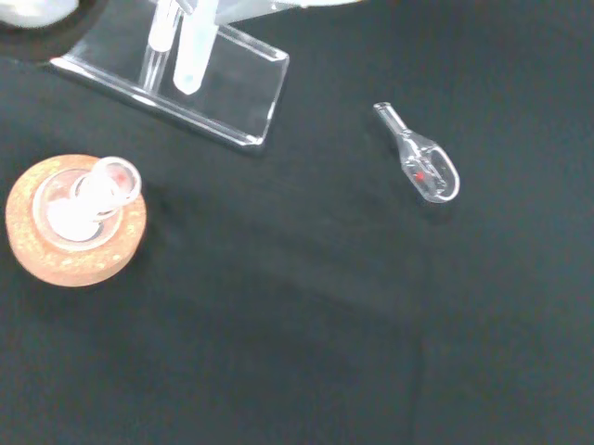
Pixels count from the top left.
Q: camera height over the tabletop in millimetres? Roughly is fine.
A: It's 378 mm up.
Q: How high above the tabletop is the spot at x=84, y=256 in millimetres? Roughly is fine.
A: It's 25 mm up.
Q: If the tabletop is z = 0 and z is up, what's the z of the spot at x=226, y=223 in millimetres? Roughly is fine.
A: It's 0 mm up.
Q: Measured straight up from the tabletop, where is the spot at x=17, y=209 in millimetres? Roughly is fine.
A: Its height is 27 mm.
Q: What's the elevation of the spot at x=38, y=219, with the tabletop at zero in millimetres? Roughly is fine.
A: Its height is 30 mm.
